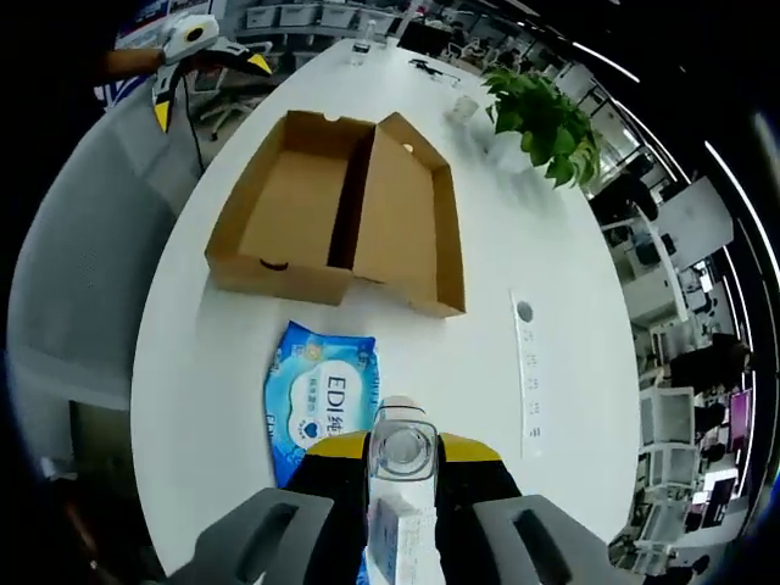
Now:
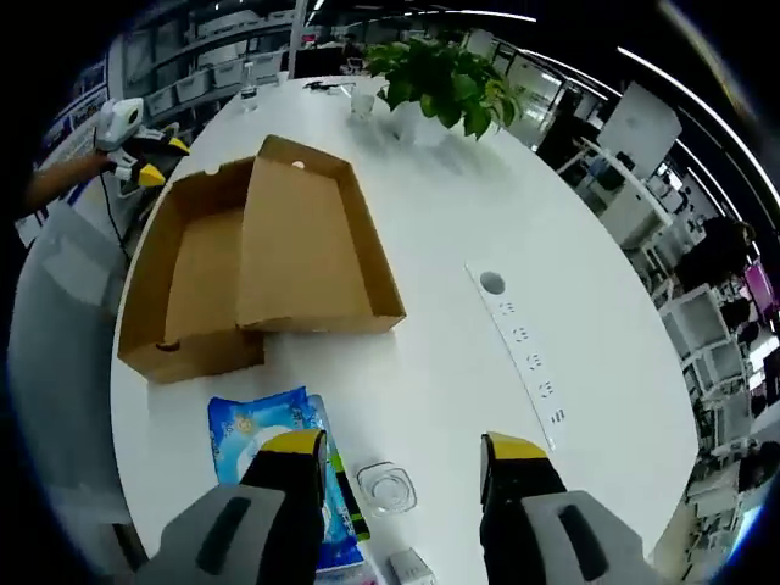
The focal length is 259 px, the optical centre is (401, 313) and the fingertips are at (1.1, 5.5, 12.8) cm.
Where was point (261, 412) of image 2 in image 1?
[332, 347]
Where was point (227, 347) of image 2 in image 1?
[324, 285]
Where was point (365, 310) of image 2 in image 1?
[433, 295]
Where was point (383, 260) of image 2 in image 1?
[459, 262]
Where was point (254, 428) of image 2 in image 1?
[320, 357]
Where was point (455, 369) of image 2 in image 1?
[479, 367]
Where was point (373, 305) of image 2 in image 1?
[439, 293]
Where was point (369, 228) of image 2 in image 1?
[455, 231]
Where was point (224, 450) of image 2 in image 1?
[284, 368]
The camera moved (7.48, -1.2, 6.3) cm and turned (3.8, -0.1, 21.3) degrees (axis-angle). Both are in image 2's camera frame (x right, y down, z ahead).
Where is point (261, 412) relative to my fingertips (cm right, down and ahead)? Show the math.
In image 1: (332, 347)
Lens distortion: too large to triangulate
Estimated depth ~ 19.3 cm
Right of the camera ~ -12.5 cm
Down from the camera ~ 8.8 cm
From the fingertips = (right, down, depth) - fingertips = (-12.5, 8.8, 19.3) - (1.1, 5.5, 12.8) = (-13.6, 3.3, 6.5) cm
Is that point where the fingertips would close? no
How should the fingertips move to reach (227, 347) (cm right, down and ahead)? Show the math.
In image 1: (324, 285)
Lens distortion: too large to triangulate
Estimated depth ~ 19.2 cm
Right of the camera ~ -15.6 cm
Down from the camera ~ 3.1 cm
From the fingertips = (right, down, depth) - fingertips = (-15.6, 3.1, 19.2) - (1.1, 5.5, 12.8) = (-16.7, -2.4, 6.4) cm
Is that point where the fingertips would close? no
